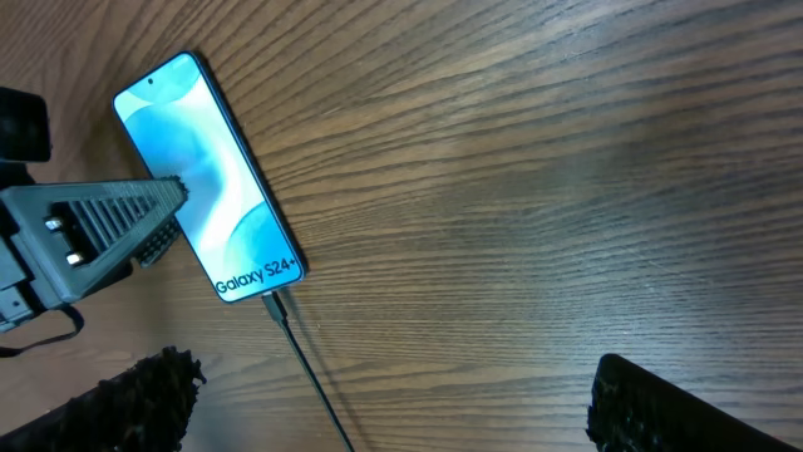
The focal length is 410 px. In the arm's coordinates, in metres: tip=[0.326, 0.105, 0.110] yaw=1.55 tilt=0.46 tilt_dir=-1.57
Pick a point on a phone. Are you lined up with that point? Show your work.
Phone: at (177, 118)
Going straight down, the gripper lands at: (511, 202)
Error right in the image ~ -0.217 m
Error up in the image ~ 0.024 m
Image right, in the arm's axes = (cos(yaw), sin(yaw)) = (cos(1.55), sin(1.55)) = (0.021, 1.000)
Image up, in the arm's axes = (-sin(yaw), cos(yaw)) = (-1.000, 0.021)
Move = error right * image right + error up * image up = -0.217 * (0.021, 1.000) + 0.024 * (-1.000, 0.021) = (-0.029, -0.216) m
Target = tip + move = (0.326, 0.105) + (-0.029, -0.216) = (0.297, -0.111) m
Distance to move = sqrt((-0.029)**2 + (-0.216)**2) = 0.218 m
Lined up (within 0.02 m)? 0.218 >= 0.02, so no
